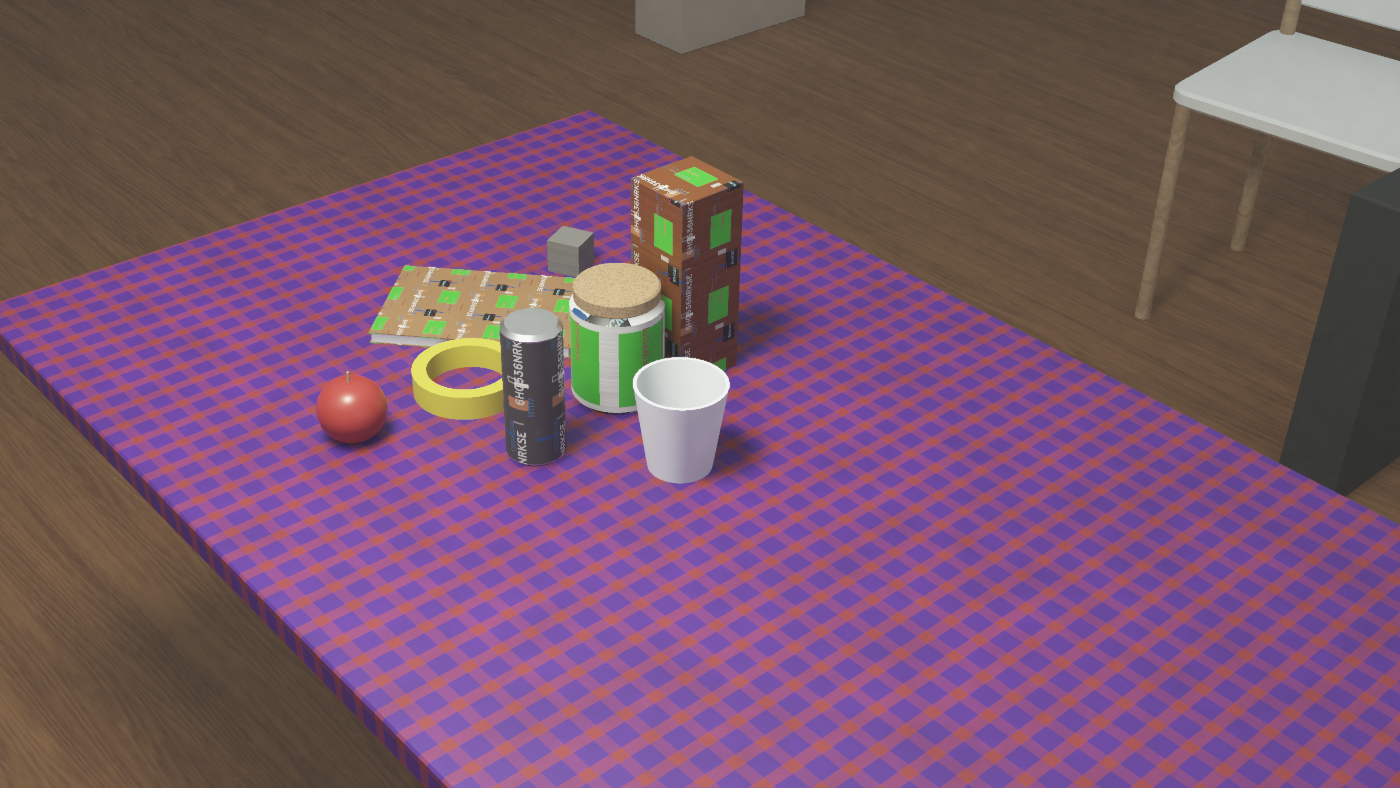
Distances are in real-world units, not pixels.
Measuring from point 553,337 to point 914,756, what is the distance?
45.8cm

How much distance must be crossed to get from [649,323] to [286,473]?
34.1 centimetres

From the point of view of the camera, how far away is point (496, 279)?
5.463 ft

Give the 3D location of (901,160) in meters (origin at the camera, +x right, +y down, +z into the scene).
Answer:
(0.450, -0.521, 3.624)

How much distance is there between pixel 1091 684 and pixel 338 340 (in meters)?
0.79

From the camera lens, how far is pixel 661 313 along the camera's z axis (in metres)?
1.45

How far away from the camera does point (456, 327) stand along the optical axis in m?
1.58

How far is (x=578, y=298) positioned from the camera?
4.715 feet

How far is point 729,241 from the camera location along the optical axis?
1.47m

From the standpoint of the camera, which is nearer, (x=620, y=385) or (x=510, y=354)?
(x=510, y=354)

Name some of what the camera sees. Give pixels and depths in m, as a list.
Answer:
- cube [570,251]: 1.682 m
- box [692,254]: 1.448 m

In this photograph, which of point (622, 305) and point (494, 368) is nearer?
point (622, 305)

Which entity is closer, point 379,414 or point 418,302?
point 379,414

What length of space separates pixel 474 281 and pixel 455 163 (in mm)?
306

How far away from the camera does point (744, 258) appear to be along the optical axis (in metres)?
1.74

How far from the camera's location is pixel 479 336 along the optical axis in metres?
1.57

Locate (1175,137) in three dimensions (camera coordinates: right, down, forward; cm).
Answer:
(83.8, -45.2, 286.1)

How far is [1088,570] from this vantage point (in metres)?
1.31
